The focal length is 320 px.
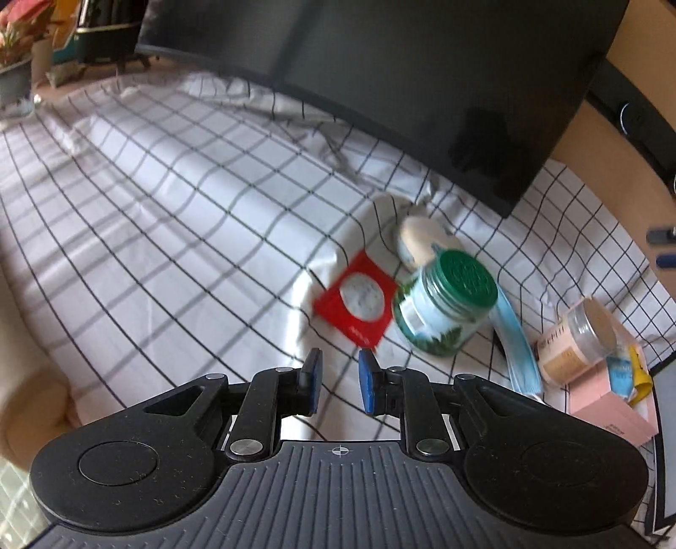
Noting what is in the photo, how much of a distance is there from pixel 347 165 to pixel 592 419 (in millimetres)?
490

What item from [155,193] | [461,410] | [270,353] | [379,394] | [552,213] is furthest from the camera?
[552,213]

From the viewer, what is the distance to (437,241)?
350 millimetres

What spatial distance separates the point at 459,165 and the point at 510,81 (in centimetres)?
12.5

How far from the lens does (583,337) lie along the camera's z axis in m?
0.25

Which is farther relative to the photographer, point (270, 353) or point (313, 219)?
point (313, 219)

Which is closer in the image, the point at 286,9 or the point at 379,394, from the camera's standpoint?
the point at 379,394

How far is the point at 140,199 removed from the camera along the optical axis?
285mm

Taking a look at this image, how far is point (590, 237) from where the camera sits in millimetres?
398

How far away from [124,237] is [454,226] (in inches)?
16.08

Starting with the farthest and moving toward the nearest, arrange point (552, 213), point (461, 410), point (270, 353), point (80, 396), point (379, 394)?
point (552, 213)
point (270, 353)
point (80, 396)
point (379, 394)
point (461, 410)

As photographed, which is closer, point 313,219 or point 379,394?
point 379,394

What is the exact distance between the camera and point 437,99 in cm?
30.9

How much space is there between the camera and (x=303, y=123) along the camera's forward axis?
435 millimetres

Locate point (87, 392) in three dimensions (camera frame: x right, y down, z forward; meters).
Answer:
(-0.177, 0.081, 0.159)

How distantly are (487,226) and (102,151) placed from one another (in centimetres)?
54.5

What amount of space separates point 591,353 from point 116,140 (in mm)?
610

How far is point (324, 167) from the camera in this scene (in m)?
0.35

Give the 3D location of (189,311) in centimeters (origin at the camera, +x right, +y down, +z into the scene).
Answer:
(-12.2, 2.8, 23.8)

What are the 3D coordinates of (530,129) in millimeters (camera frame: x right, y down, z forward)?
(215, -166, 279)

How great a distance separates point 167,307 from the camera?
231 millimetres

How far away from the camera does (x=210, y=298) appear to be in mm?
252

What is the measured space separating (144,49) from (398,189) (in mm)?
538
